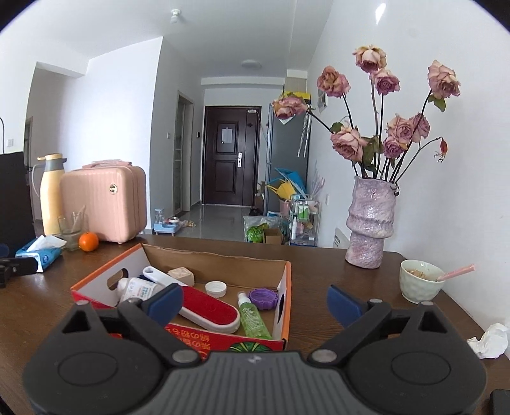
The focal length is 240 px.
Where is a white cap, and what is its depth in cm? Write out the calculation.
Pixel: (216, 289)
Edge pixels: (205, 289), (226, 289)
Size in the image = 226 - 205 = 21 px
Physical size ≈ 3.9 cm
Distance = focal length · physical size / size in the image = 240 · 3.9 / 21 = 44.6 cm
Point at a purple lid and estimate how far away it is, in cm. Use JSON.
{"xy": [264, 298], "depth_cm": 39.9}
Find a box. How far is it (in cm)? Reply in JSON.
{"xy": [241, 274], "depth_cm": 46.1}
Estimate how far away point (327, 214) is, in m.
1.884
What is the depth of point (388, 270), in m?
0.574
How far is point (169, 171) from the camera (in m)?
3.294
